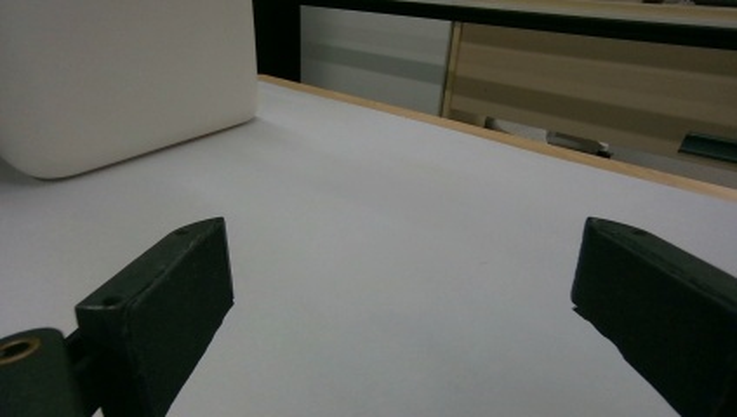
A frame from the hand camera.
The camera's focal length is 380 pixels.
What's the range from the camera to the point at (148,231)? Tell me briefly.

That's 26.3 cm.

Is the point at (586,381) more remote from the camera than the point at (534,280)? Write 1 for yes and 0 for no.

0

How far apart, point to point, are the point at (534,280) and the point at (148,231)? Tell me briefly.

They're about 26.1 cm apart.

